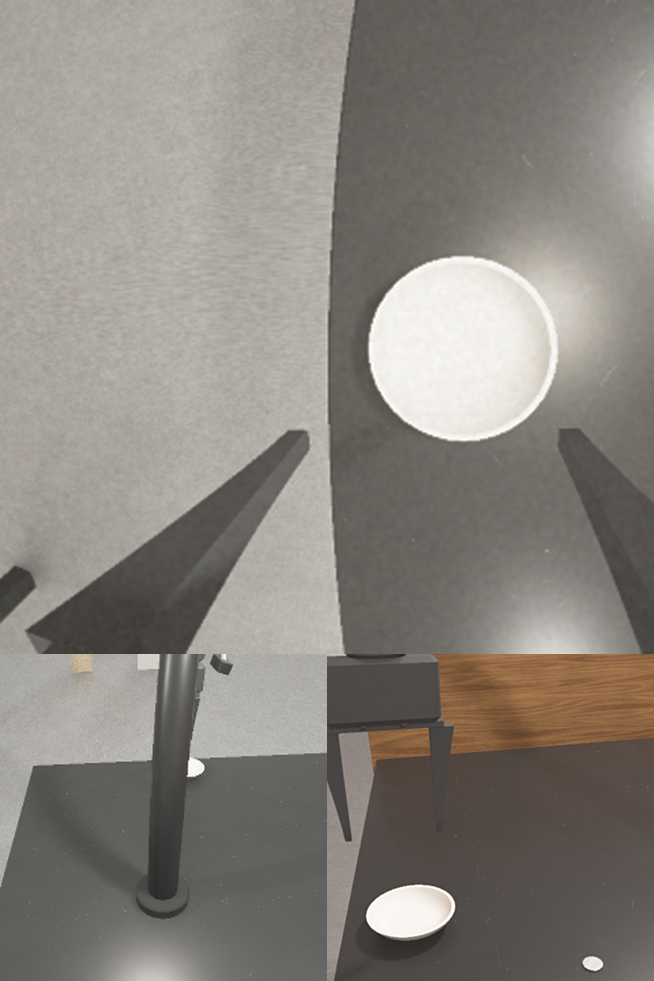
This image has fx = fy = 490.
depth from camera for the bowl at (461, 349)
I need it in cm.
24.6 centimeters
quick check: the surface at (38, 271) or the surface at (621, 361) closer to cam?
the surface at (621, 361)
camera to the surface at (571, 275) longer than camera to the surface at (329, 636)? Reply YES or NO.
NO
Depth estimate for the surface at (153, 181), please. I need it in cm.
103.8 centimeters
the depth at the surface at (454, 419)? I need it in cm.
24.6 centimeters
